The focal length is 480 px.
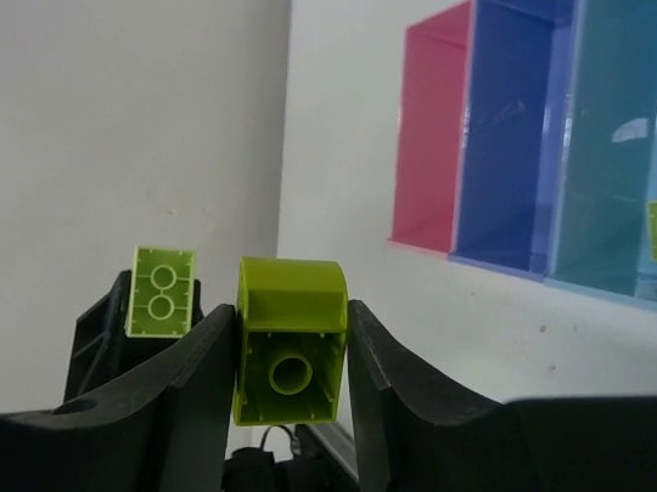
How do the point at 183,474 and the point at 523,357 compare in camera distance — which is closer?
the point at 183,474

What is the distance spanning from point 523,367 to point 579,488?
0.35 meters

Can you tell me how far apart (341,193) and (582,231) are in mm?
378

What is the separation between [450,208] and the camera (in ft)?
1.32

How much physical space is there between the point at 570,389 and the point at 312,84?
52.9 cm

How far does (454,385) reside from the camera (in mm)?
82

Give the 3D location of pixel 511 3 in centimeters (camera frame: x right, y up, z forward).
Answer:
(11.4, 15.2, 30.2)

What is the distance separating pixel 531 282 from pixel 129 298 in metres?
0.27

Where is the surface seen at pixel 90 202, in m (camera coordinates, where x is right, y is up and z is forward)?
(-0.373, 0.069, 0.737)

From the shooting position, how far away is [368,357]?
0.10 m

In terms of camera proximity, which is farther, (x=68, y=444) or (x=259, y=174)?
(x=259, y=174)

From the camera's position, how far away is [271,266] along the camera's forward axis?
0.14m

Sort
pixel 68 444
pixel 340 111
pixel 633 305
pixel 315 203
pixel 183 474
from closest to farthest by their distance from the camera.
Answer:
pixel 68 444
pixel 183 474
pixel 633 305
pixel 340 111
pixel 315 203

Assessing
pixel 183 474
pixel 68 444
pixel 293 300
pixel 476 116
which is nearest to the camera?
pixel 68 444

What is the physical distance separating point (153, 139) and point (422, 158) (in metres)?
0.54

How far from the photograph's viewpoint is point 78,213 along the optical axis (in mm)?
732

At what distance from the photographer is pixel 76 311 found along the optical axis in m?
0.75

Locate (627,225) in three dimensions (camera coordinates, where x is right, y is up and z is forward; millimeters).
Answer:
(165, 11, 270)

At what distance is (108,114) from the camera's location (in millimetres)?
735

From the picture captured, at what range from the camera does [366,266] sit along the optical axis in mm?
554

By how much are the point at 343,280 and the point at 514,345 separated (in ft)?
0.86

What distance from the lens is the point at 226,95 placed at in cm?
81.7
